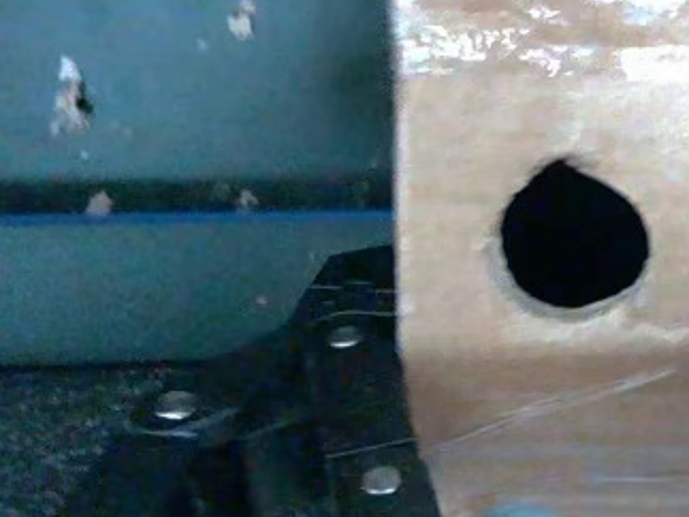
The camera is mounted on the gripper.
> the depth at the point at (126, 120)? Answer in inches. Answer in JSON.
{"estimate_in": 10.5}
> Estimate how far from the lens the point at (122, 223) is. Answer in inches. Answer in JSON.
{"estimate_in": 10.3}
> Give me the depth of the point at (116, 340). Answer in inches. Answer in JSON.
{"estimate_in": 10.6}
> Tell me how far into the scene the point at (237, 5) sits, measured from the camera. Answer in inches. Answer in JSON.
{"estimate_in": 9.9}
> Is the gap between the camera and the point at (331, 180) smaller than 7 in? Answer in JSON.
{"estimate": false}
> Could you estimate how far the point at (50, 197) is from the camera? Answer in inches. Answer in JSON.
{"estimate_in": 10.8}
